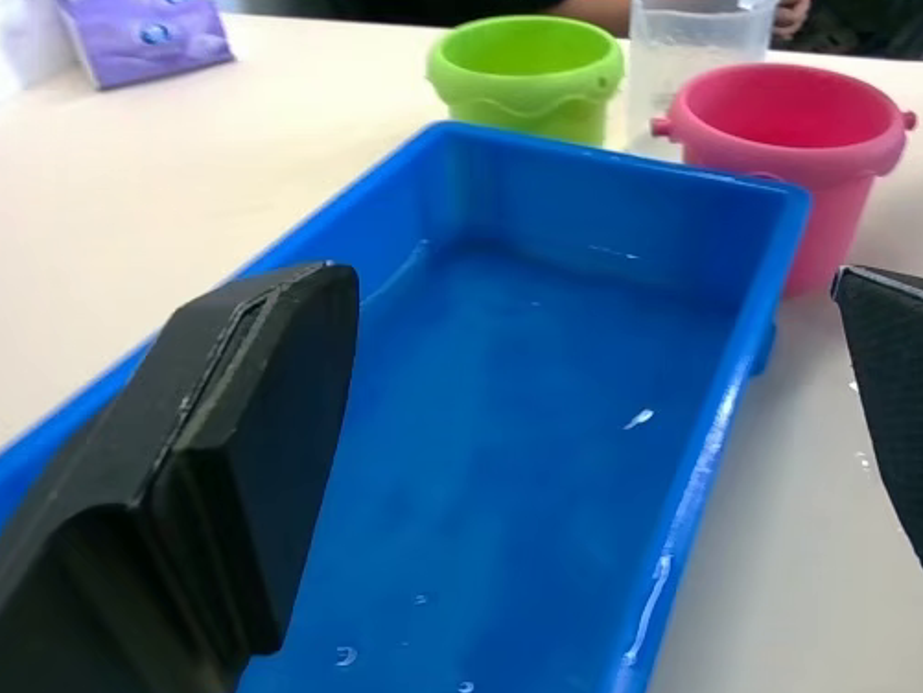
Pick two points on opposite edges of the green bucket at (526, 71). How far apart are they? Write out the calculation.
True size ≈ 10.6 cm
Opposite edges: (432, 54), (616, 89)
Size in pixels = √((616 - 432)² + (89 - 54)²) = 187 px
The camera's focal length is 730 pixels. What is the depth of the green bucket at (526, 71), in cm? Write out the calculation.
Depth = focal length × true size / size in pixels = 730 × 10.6 / 187 = 41.4 cm
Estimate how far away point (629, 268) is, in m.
0.36
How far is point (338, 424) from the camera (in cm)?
8.8
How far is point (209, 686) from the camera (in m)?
0.07
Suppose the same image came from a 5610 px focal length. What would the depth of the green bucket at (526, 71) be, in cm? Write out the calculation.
Depth = focal length × true size / size in pixels = 5610 × 10.6 / 187 = 318.0 cm
